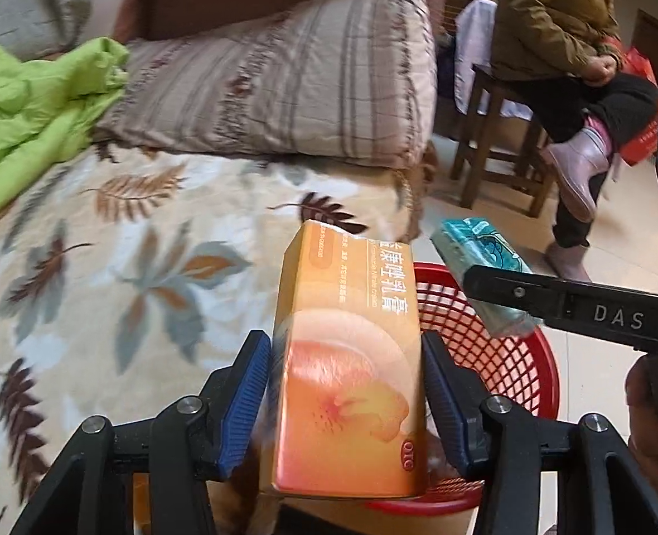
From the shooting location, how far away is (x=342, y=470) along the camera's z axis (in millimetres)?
80

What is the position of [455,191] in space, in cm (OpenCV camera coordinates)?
(48.3, -29.0, 122.9)

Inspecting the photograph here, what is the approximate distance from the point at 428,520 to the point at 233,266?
33.3 cm

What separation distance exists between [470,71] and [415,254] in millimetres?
966

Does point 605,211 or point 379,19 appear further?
point 605,211

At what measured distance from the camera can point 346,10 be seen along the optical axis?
1.368 ft

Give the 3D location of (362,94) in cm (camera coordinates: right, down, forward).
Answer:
(4.0, -21.6, 38.9)

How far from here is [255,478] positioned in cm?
20.2

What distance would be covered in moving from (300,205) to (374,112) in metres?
0.148

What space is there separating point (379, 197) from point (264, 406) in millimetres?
363

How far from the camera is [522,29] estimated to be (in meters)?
0.638

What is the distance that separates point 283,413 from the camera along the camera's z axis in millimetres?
87

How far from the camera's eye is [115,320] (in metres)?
0.259

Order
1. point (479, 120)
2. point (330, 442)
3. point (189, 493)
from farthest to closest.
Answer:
point (479, 120) > point (330, 442) > point (189, 493)

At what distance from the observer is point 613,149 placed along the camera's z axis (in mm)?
602

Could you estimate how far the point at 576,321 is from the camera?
104mm

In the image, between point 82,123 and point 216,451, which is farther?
point 82,123

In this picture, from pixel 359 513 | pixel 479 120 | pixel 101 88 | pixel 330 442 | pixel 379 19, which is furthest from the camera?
pixel 479 120

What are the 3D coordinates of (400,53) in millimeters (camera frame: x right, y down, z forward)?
(90, -276, 375)

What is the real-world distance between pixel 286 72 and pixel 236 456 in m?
0.488

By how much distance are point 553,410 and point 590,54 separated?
93.5 centimetres

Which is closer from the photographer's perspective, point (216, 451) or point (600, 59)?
point (216, 451)

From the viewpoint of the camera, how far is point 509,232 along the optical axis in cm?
106.7
